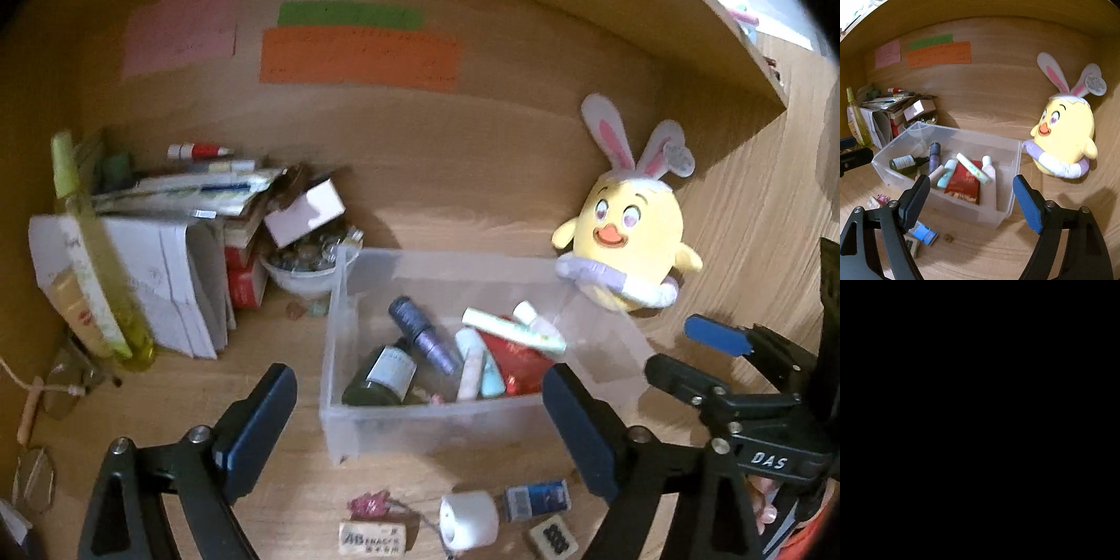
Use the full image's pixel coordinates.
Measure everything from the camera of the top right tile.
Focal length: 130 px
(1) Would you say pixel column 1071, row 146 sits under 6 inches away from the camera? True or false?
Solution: False.
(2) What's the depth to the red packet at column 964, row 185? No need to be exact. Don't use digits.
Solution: Nine inches.
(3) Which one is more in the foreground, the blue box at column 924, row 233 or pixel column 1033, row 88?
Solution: The blue box at column 924, row 233.
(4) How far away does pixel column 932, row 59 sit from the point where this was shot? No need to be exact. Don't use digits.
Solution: Twelve inches.
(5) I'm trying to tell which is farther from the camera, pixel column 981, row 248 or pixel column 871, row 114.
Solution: Pixel column 871, row 114.
